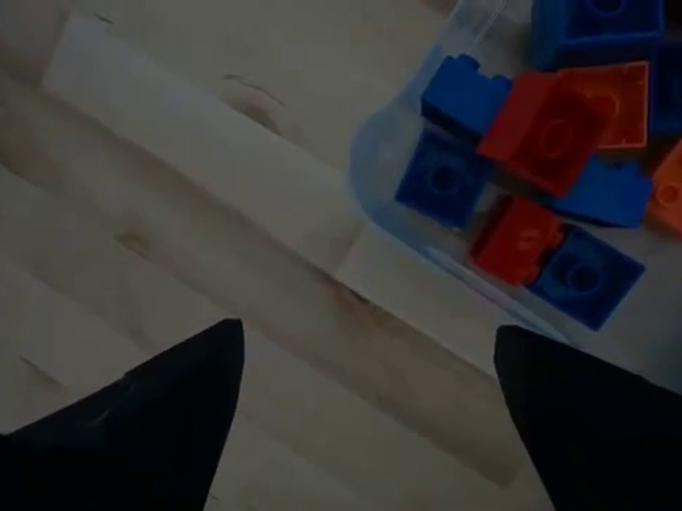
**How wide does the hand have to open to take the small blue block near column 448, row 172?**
My estimate is 3.1 centimetres.

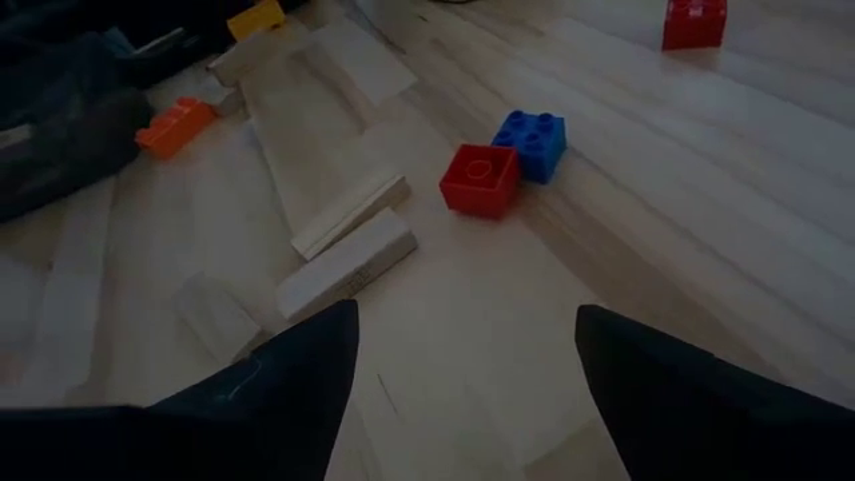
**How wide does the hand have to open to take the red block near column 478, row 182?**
My estimate is 3.8 centimetres.

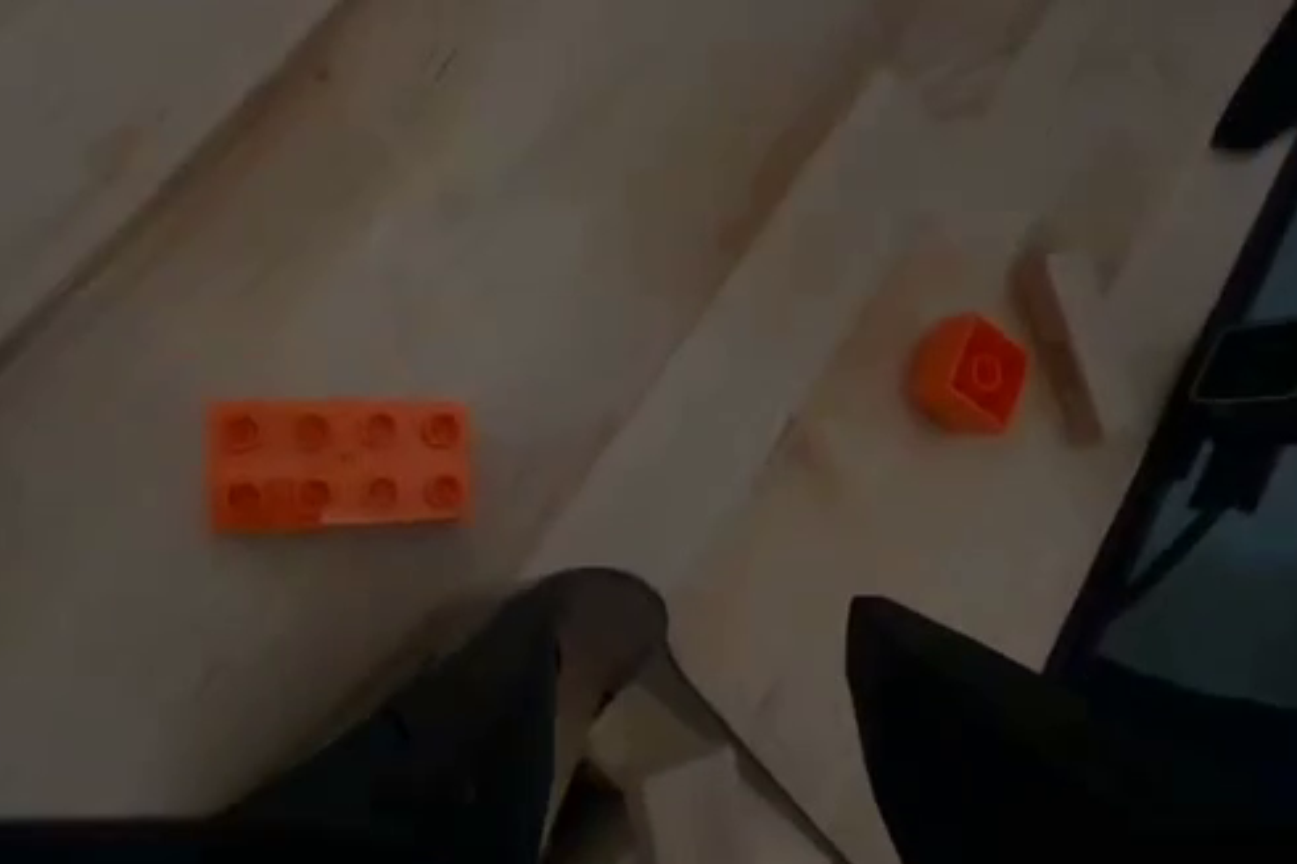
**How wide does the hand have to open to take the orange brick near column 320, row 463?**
My estimate is 3.1 centimetres.

